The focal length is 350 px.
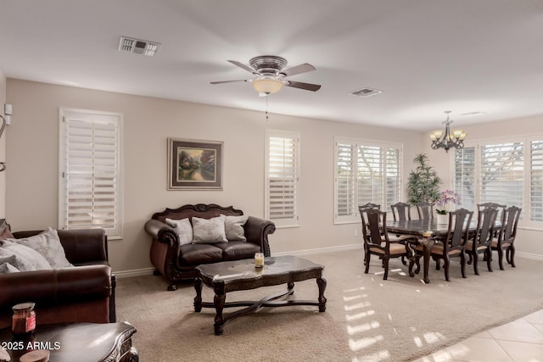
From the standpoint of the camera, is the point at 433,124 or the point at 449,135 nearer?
the point at 449,135

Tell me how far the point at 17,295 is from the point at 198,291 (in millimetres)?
1712

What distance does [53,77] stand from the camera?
430 centimetres

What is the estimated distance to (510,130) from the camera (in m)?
6.86

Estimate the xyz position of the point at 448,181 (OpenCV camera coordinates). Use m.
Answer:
(3.96, 0.00, 7.84)

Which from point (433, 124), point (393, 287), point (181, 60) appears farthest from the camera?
point (433, 124)

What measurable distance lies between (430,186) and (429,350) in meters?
5.62

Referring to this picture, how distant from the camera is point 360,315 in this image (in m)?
3.57

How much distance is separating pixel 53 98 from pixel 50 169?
3.07 ft

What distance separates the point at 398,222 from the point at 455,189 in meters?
2.70

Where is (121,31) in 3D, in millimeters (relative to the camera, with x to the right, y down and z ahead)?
(-1279, -1275, 2994)

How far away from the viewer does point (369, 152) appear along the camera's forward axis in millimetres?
7574

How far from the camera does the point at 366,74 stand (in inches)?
161

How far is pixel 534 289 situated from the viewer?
178 inches

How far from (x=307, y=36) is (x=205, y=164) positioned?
10.2 ft

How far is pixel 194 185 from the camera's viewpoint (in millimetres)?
5570

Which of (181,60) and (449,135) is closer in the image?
(181,60)

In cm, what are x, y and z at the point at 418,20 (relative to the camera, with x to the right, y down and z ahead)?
(116, -126, 276)

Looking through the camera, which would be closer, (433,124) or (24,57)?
(24,57)

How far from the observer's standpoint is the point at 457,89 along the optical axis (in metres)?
4.69

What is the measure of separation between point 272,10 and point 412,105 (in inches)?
149

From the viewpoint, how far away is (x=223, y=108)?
5848 millimetres

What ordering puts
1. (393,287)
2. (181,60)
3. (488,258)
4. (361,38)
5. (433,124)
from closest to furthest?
1. (361,38)
2. (181,60)
3. (393,287)
4. (488,258)
5. (433,124)
